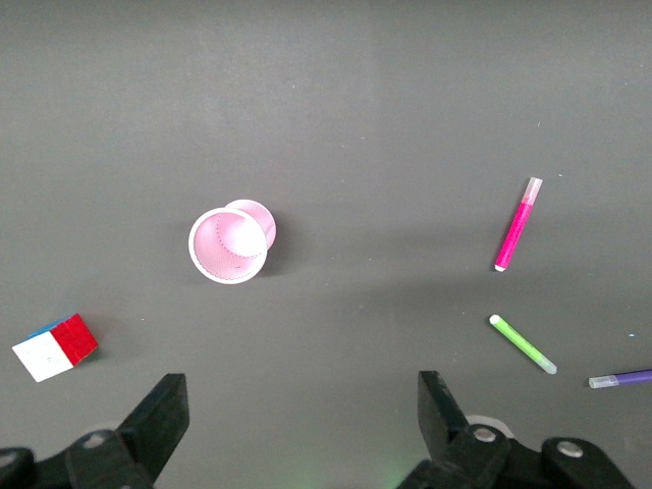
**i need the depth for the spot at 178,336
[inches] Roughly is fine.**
23

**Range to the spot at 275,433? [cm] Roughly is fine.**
63

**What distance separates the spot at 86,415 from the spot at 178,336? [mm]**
216

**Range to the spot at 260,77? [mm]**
497

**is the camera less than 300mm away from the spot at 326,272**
no

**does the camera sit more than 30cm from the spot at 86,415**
yes

